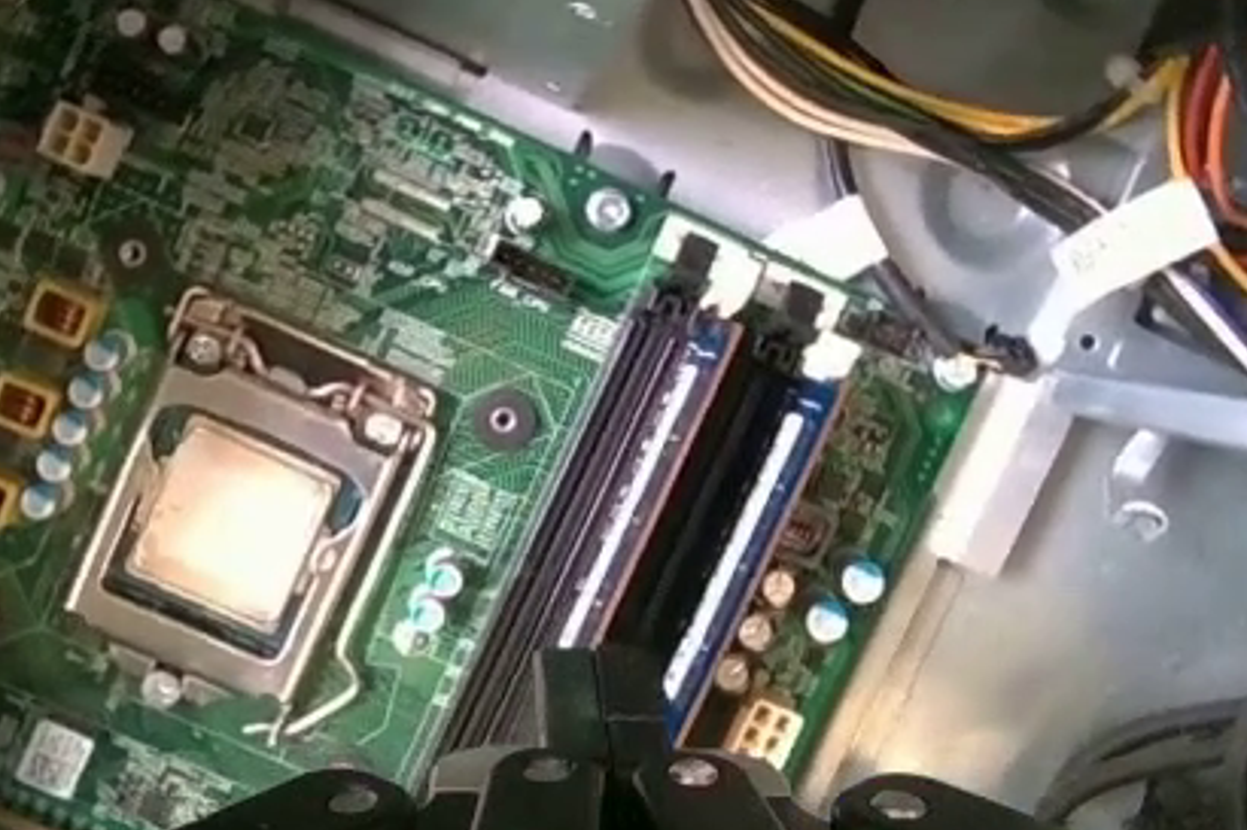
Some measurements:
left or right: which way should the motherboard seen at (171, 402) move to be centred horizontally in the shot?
right

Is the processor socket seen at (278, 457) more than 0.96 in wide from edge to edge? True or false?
true

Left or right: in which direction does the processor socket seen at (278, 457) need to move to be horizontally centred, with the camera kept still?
right

